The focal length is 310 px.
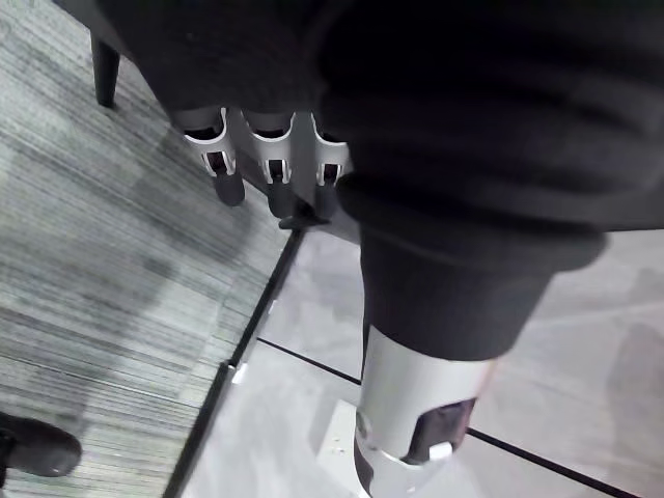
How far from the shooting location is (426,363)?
6.7 cm

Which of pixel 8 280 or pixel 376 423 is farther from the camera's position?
pixel 8 280

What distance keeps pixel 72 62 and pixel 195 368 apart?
1.904ft

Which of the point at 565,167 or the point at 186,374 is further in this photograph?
the point at 186,374

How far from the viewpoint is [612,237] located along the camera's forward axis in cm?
30.6

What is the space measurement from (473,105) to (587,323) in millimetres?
331

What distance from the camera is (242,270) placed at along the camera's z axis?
70.7cm

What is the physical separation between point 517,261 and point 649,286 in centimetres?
32.2

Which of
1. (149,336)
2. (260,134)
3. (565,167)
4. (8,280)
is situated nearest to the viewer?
(565,167)

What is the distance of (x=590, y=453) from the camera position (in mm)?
247

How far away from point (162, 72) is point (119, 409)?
2.251 ft

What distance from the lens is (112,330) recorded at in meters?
0.556

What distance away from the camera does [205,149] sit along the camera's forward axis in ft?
0.464

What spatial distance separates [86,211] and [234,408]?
455mm

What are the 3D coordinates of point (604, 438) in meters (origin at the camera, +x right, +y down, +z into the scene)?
(0.205, 0.141, 0.245)

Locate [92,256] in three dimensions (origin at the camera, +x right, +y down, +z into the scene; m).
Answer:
(-0.423, -0.002, 0.535)

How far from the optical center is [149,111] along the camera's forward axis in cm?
58.3

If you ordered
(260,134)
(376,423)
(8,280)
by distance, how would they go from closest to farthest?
(376,423)
(260,134)
(8,280)

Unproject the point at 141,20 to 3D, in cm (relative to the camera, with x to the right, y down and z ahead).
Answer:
(-4.0, -4.7, 6.2)

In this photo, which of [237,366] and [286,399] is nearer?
[286,399]

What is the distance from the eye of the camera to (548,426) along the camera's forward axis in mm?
276

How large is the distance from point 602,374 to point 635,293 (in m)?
0.077

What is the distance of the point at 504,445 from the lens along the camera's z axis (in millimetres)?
292
